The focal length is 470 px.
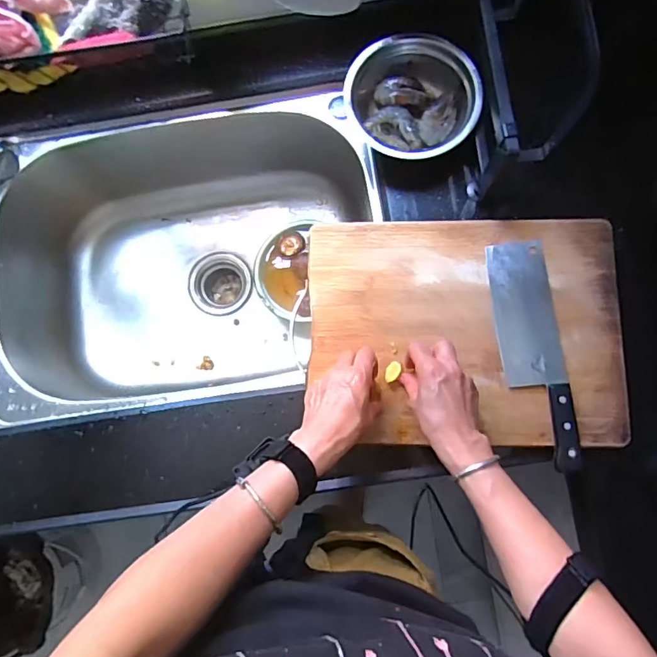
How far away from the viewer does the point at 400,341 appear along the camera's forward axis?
566 millimetres

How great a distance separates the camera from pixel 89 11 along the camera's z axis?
1.530ft

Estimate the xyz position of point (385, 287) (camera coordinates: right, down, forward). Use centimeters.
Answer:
(7.0, -5.0, 57.7)

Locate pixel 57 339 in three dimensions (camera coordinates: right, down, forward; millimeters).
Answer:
(-430, 18, 751)

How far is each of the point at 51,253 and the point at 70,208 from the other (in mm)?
80

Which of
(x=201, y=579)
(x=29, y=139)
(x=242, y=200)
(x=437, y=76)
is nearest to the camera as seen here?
(x=201, y=579)

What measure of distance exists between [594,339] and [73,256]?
0.79 metres

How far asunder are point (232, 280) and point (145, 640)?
65.2cm

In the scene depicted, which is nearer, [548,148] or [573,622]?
[573,622]

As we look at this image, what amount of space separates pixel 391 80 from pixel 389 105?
0.112 ft

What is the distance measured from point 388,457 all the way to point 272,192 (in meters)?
0.66

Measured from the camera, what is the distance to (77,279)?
0.80 meters

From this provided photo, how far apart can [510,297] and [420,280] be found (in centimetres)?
10.9

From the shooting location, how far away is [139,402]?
61.6 centimetres

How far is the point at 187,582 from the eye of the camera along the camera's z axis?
1.057 ft

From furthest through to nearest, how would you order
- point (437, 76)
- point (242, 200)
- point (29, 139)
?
point (242, 200) > point (29, 139) > point (437, 76)

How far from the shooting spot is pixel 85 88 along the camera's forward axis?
63.9cm

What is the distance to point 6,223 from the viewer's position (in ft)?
2.26

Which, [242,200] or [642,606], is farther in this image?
[242,200]

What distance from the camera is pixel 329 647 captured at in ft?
0.81

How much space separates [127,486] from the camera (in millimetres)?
576

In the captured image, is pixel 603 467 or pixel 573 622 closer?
pixel 573 622

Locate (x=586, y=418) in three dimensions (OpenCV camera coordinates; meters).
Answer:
(0.298, 0.104, 0.537)
